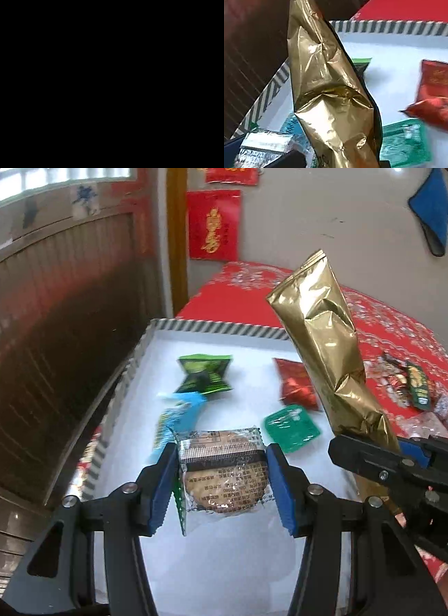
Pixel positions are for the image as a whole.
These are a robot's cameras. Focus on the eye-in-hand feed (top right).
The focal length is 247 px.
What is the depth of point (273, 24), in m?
0.508
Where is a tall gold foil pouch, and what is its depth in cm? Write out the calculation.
Location: (340, 136)
Edges: (314, 151), (380, 126)
Size in pixels = √((380 − 314)² + (151 − 126)²) = 71 px
True size ≈ 3.2 cm
Depth = focal length × true size / size in pixels = 247 × 3.2 / 71 = 11.1 cm
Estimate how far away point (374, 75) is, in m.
0.279
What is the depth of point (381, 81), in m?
0.270
